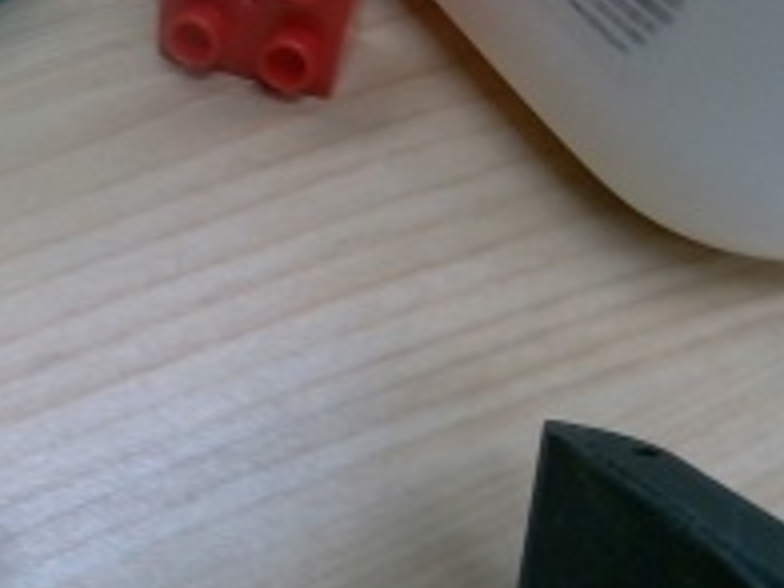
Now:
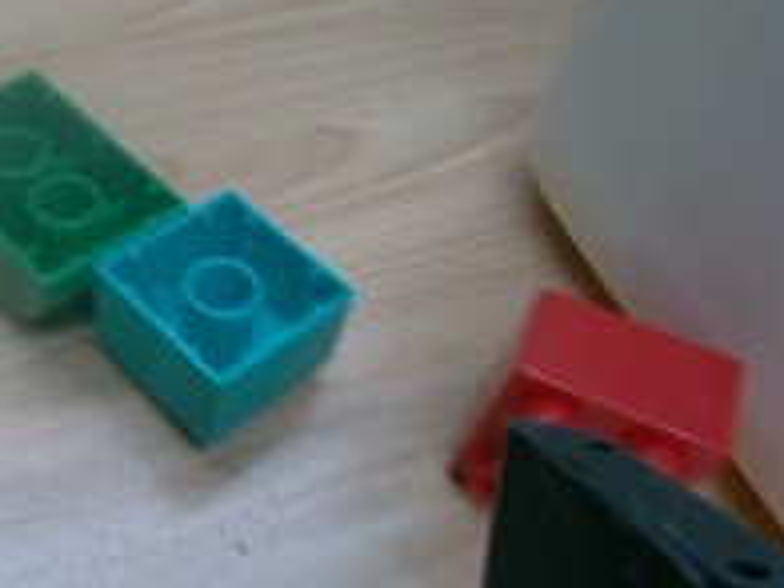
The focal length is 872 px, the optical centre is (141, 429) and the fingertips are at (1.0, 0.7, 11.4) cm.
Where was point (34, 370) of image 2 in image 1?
out of view
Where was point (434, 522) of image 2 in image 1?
[142, 92]
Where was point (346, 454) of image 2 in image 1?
[56, 47]
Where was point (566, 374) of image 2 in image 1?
out of view
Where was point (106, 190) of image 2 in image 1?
out of view
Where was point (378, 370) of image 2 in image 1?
out of view
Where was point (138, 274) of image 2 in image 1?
out of view
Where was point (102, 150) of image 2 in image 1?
out of view
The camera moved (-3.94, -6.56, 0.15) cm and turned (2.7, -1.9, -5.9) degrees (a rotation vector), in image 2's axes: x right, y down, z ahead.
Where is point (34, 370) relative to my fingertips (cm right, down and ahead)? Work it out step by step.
Same point in image 1: out of view, so can't triangulate
Depth by eye ~ 16.2 cm
Right of the camera = (x - centre x) * depth / focal length = (34 - 141) * 16.2 / 872 = -2.0 cm
Down from the camera = (y - centre y) * depth / focal length = (370 - 429) * 16.2 / 872 = -1.1 cm
From the fingertips = (right, down, depth) - fingertips = (-2.0, -1.1, 16.2) - (1.0, 0.7, 11.4) = (-3.0, -1.8, 4.8) cm
Between the fingers? no
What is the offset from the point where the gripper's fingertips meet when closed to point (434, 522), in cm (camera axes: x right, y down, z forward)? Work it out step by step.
Same point in image 1: (142, 92)
Lens distortion: small
Without the rotation = (142, 92) rotated by (-2.7, 1.9, 5.9) degrees = (203, 141)
Parallax in y = 141 - 522 = -381 px
Pixels from centre = 141 - 429 = -288 px
Depth = (focal length * move down - pixels from centre * move ahead) / parallax = (872 * (-6.56) - (-288) * 0.15) / (-381) = (-5720.32 - (-43.2)) / (-381) = -5677.12 / (-381) = 14.9 cm
Right of the camera = (x - centre x) * depth / focal length = (434 - 141) * 14.9 / 872 = 5.0 cm
Down from the camera = (y - centre y) * depth / focal length = (522 - 429) * 14.9 / 872 = 1.6 cm
From the fingertips = (right, down, depth) - fingertips = (5.0, 1.6, 14.9) - (1.0, 0.7, 11.4) = (4.0, 0.9, 3.5) cm
Between the fingers? no
